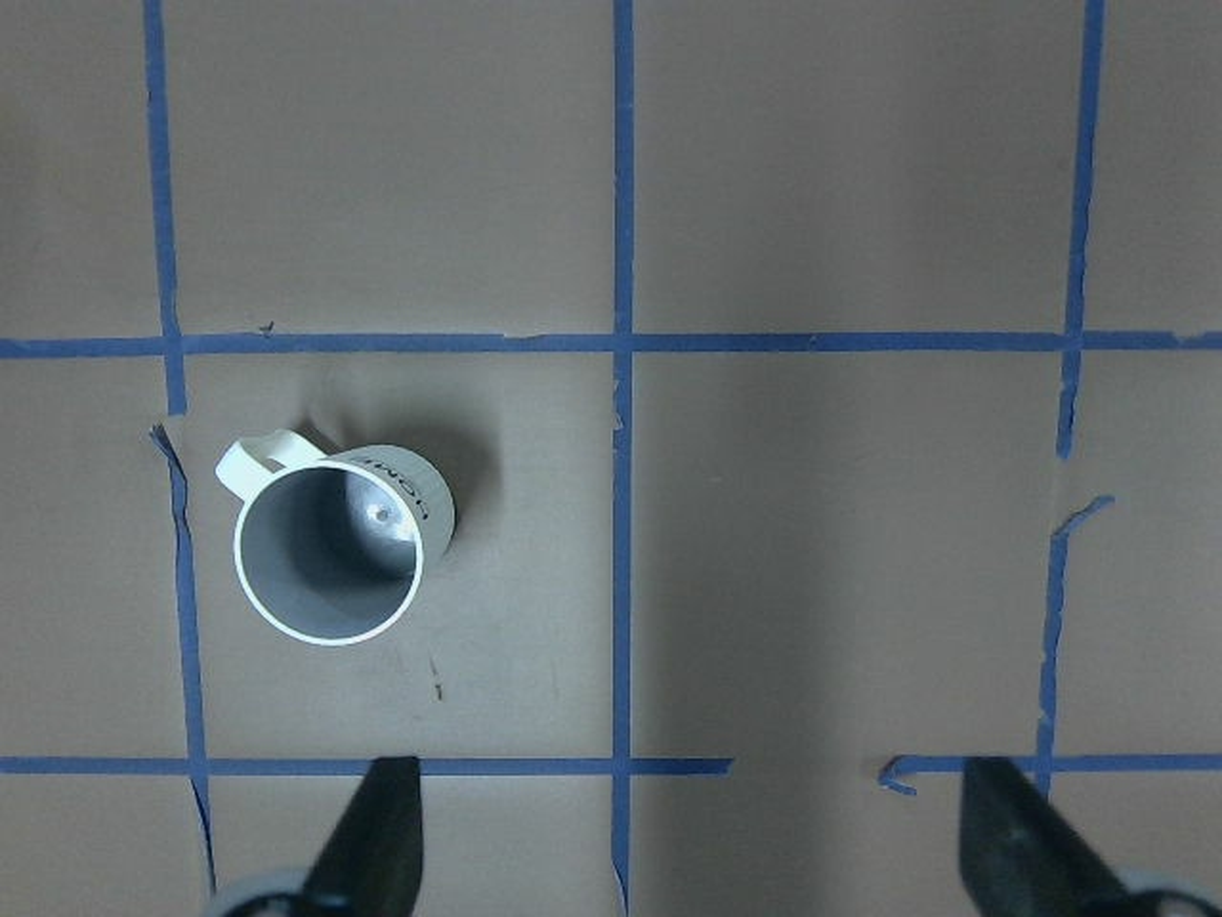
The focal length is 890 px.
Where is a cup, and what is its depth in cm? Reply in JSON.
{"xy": [340, 533], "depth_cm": 48.4}
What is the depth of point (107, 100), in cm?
45.5
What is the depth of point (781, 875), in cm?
51.3
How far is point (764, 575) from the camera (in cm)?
49.0
